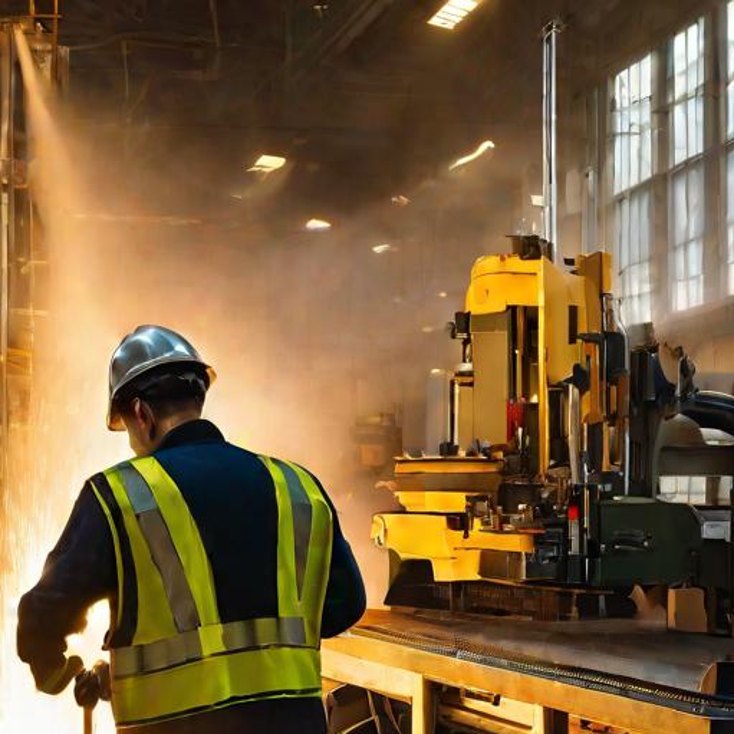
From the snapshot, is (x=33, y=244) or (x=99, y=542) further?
(x=33, y=244)

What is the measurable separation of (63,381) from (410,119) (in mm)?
5489

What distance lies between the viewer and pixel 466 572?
5775 millimetres

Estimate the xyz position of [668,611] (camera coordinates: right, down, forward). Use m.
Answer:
(1.06, 0.86, 5.57)

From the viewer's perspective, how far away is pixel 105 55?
1625 centimetres

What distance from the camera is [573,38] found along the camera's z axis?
15706 mm

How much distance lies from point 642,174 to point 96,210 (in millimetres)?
5206

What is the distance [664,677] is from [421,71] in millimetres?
11155

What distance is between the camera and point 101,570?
3001mm

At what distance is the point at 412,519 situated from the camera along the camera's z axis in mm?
5995

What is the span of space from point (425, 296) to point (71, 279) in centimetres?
336

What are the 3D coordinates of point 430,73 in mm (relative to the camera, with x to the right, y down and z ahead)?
(582, -2675, 14775)

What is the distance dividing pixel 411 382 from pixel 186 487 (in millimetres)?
12674

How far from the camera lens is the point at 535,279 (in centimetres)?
585

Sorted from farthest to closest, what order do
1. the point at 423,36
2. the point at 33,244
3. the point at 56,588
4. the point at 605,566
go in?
1. the point at 423,36
2. the point at 33,244
3. the point at 605,566
4. the point at 56,588

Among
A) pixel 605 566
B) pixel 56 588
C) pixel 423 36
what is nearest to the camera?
pixel 56 588

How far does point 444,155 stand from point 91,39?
149 inches

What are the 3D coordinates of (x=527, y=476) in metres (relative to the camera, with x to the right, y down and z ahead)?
(0.57, 0.39, 5.64)

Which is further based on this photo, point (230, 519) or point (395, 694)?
point (395, 694)

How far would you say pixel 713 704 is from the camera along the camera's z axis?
12.3 feet

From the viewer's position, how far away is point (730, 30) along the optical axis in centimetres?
1352

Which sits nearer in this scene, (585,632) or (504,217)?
(585,632)

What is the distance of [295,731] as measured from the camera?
302cm
